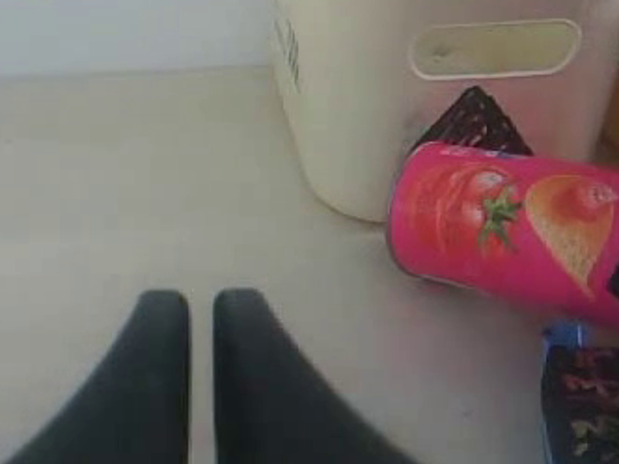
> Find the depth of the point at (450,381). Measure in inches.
15.9
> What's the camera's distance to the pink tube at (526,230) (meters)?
0.354
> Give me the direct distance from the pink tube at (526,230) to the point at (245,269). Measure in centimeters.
15.8
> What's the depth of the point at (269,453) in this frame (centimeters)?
7.8
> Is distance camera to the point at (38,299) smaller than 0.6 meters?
Yes
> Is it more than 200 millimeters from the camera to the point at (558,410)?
Yes
